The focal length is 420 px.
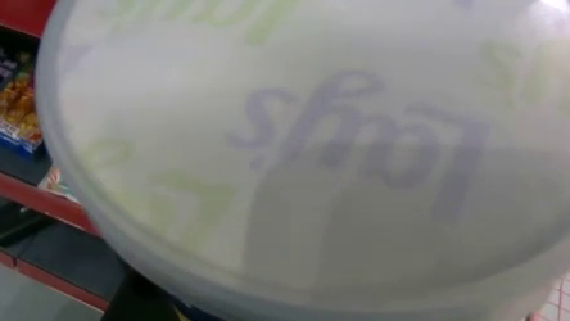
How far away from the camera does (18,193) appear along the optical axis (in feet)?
2.23

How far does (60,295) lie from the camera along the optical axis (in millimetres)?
1027

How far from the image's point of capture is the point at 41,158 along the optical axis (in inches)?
27.11

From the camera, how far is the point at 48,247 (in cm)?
101.7

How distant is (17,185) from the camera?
0.67 metres

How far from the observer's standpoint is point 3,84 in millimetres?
751

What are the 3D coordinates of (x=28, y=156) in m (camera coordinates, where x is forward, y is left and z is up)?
(0.679, 0.437, 0.008)

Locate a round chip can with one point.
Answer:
(352,135)

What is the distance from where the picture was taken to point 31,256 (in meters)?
1.00

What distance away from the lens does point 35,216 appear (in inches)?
40.07
